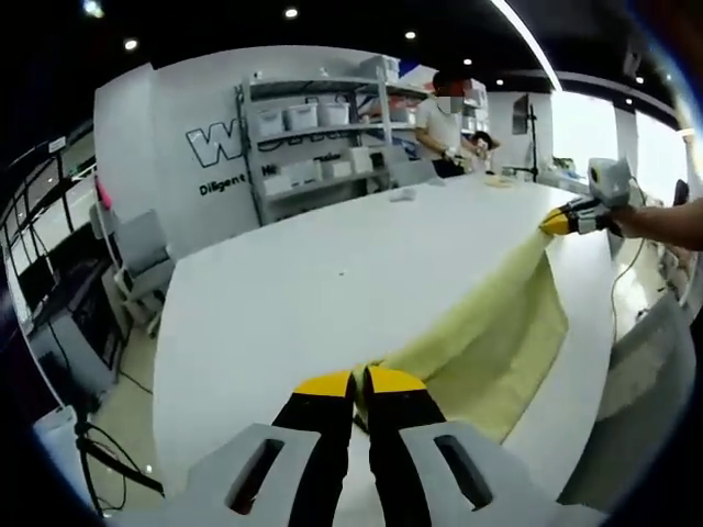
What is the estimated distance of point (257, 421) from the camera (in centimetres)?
23.9

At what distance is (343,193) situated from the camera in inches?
116.15

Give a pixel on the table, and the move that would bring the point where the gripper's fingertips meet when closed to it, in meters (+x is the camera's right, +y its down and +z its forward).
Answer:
(308, 286), offset (-0.106, 0.001, 0.395)

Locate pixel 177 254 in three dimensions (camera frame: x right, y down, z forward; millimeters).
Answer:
(-1849, -96, 1901)

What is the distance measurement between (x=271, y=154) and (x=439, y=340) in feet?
8.914

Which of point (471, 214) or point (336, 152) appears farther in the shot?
point (336, 152)

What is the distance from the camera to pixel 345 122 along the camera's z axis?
2.093 meters

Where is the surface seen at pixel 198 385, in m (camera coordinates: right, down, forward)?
(-0.261, 0.203, 0.282)

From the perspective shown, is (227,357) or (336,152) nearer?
(227,357)

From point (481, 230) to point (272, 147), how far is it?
2.417 meters

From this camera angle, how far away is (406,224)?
2.605 feet

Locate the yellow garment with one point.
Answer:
(494, 335)

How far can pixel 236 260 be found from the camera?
70.0 centimetres

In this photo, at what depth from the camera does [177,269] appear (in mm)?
709

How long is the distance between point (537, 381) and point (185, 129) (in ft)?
9.507

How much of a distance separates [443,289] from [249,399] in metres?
0.403

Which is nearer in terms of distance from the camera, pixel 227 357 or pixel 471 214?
pixel 227 357

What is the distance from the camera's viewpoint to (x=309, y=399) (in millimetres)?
80

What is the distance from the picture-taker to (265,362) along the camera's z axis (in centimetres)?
33.2
